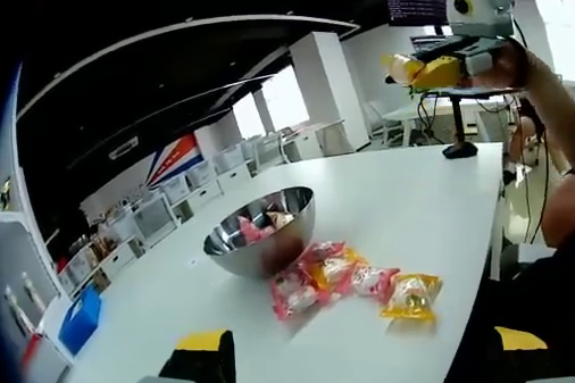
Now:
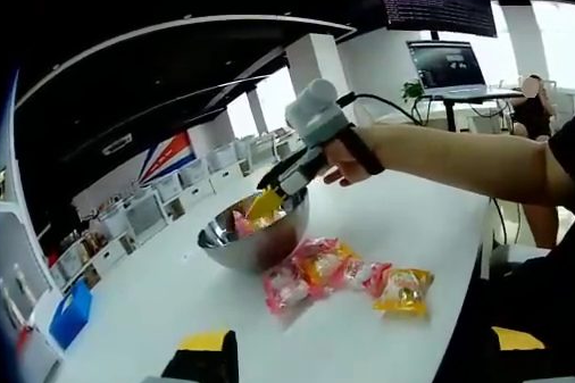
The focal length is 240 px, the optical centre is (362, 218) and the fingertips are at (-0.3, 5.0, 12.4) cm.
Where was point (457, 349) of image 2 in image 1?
[464, 356]
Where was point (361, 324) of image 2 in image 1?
[369, 332]
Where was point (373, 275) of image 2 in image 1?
[380, 281]
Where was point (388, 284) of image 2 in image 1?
[395, 290]
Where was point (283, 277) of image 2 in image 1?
[290, 282]
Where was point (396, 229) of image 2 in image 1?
[404, 231]
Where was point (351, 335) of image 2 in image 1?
[358, 344]
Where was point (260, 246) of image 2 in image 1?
[267, 251]
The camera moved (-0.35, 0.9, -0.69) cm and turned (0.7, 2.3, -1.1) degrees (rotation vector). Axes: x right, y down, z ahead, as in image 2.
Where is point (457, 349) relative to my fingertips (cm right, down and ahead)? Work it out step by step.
Match in image 1: (464, 356)
Lens distortion: too large to triangulate
Estimated depth: about 17.6 cm
Right of the camera: about 8.4 cm
Down from the camera: about 11.5 cm
Offset = (right, down, depth) - fingertips = (8.4, 11.5, 17.6) - (-0.3, 5.0, 12.4) = (8.7, 6.5, 5.2) cm
Between the fingers? no
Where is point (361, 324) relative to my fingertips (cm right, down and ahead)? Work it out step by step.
Match in image 1: (369, 332)
Lens distortion: too large to triangulate
Estimated depth: about 22.8 cm
Right of the camera: about 0.0 cm
Down from the camera: about 10.8 cm
Offset = (right, down, depth) - fingertips = (0.0, 10.8, 22.8) - (-0.3, 5.0, 12.4) = (0.3, 5.8, 10.4) cm
Between the fingers? no
